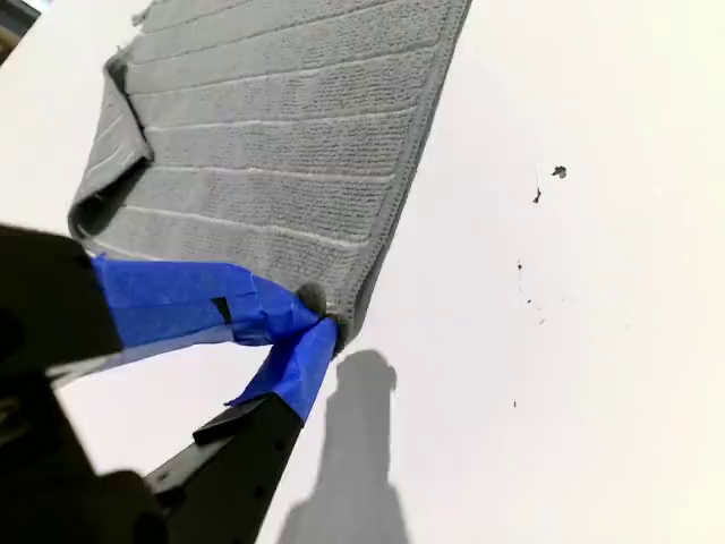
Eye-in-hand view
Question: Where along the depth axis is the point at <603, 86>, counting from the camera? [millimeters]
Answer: I'd estimate 138 millimeters.

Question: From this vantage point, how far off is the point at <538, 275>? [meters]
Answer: It's 0.131 meters away.

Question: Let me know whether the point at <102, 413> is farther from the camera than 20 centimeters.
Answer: Yes

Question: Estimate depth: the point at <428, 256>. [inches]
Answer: That's 6.1 inches.

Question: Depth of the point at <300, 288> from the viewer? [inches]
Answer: 7.1 inches or so.

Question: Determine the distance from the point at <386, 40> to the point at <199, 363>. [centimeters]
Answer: I'd say 14.9 centimeters.

